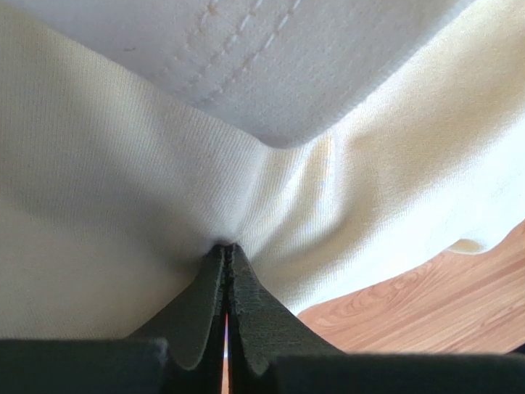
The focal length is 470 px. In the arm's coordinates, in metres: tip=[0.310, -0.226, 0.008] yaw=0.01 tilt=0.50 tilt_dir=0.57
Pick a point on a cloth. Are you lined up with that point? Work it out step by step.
Cloth: at (64, 107)
Spot straight below the gripper: (221, 252)
Gap right in the picture: about -0.038 m
Gap up in the picture: about 0.058 m
Picture right, in the arm's axes = (cos(yaw), sin(yaw)) = (cos(0.01), sin(0.01)) = (1.000, 0.010)
Picture up, in the arm's axes = (-sin(yaw), cos(yaw)) = (-0.010, 1.000)
Move = gap right * picture right + gap up * picture up = -0.038 * (1.000, 0.010) + 0.058 * (-0.010, 1.000) = (-0.039, 0.058) m
New position = tip + move = (0.310, -0.226) + (-0.039, 0.058) = (0.271, -0.168) m
Length of the move = sqrt((-0.039)^2 + 0.058^2) = 0.070 m
Lined up (within 0.02 m)? 0.070 >= 0.02, so no
